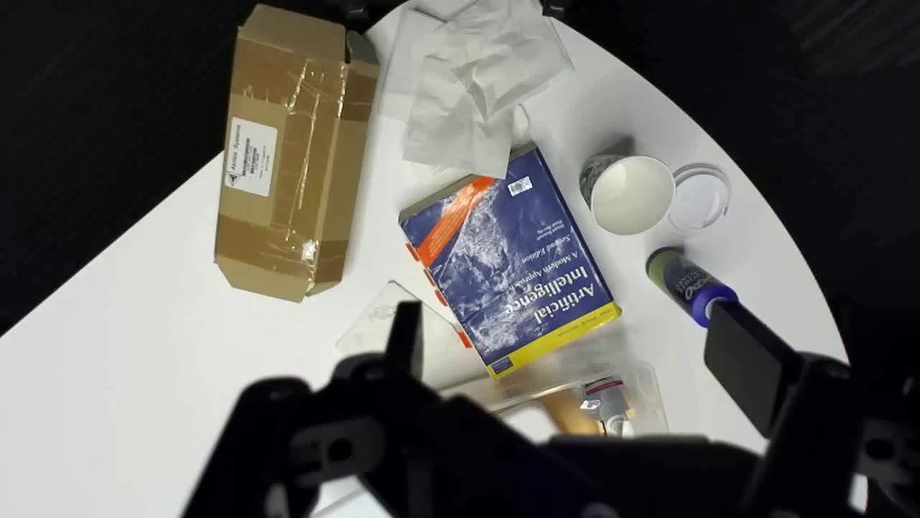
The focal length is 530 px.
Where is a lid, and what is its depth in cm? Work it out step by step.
Pixel: (701, 193)
Endpoints: (695, 230), (705, 164)
Size in pixels = √((705 − 695)² + (230 − 164)²) = 67 px
Physical size ≈ 8.4 cm
Distance = focal length × physical size / size in pixels = 530 × 8.4 / 67 = 66.4 cm
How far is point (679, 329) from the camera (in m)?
0.732
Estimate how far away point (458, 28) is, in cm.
58.4
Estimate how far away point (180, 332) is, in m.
0.690
